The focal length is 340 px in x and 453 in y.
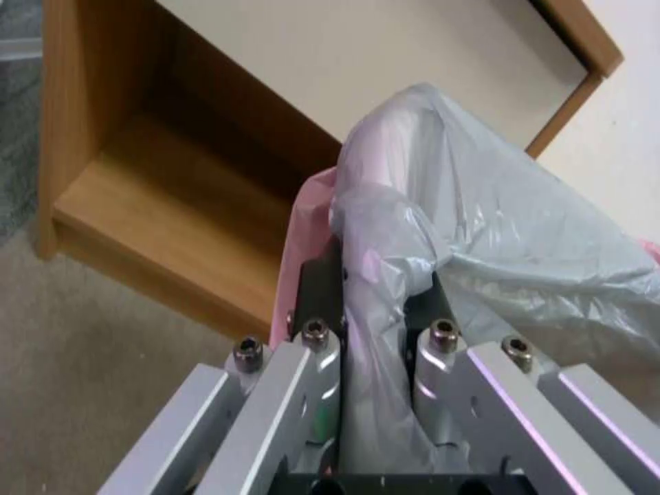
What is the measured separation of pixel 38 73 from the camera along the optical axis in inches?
19.33

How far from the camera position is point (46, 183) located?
0.322 m

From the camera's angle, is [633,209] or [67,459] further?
[633,209]

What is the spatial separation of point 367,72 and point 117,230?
0.293 meters

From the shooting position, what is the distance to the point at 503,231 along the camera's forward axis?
0.149 meters

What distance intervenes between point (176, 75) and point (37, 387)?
1.281 feet

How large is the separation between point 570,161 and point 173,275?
70.8 cm

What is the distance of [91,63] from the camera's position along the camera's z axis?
30.8 cm

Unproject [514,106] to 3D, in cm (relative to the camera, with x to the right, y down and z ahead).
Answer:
(14.7, -8.4, 26.5)

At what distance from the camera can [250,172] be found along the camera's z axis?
53.9 centimetres

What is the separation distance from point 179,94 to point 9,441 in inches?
15.82

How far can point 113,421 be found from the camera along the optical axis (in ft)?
1.106

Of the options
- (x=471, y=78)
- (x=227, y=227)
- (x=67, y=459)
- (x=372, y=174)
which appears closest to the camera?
(x=372, y=174)

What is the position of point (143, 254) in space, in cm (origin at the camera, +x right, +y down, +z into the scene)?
(-20.4, 0.6, 36.4)

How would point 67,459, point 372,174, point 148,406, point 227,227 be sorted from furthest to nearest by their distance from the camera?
1. point 227,227
2. point 148,406
3. point 67,459
4. point 372,174

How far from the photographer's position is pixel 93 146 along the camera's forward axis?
375 millimetres

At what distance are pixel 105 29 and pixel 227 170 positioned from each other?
0.215m

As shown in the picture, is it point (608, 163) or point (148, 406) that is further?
point (608, 163)

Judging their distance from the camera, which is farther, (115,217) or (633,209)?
(633,209)

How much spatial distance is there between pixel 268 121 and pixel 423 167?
48.1 cm

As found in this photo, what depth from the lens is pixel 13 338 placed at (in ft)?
1.069

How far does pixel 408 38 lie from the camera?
242 mm

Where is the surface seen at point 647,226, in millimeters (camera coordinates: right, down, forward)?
(667, -32, 693)
